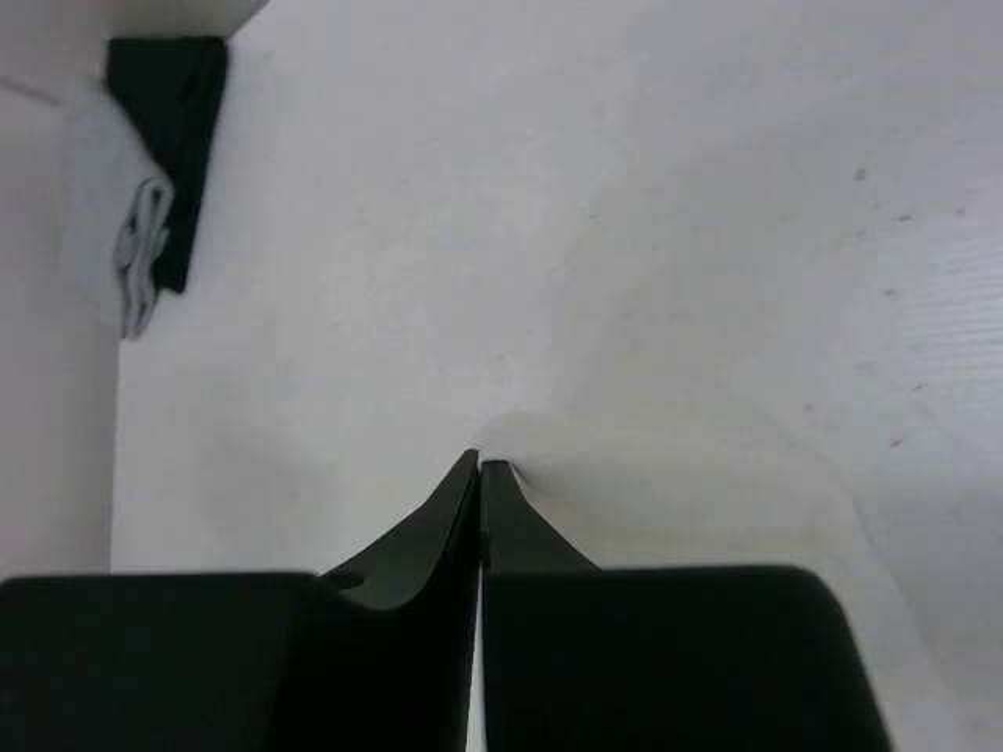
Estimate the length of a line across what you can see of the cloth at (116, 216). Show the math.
Actual size ≈ 19.5 cm
Edge pixels: (114, 324), (119, 108)
Apparent size = √((119 - 114)² + (324 - 108)²) = 216 px
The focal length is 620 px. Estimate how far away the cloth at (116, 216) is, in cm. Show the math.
Depth = focal length × actual size / apparent size = 620 × 19.5 / 216 = 56.0 cm
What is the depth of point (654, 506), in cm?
23.7
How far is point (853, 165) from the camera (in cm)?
19.9
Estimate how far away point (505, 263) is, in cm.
29.5
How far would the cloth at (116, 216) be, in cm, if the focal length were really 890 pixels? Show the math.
Depth = focal length × actual size / apparent size = 890 × 19.5 / 216 = 80.3 cm
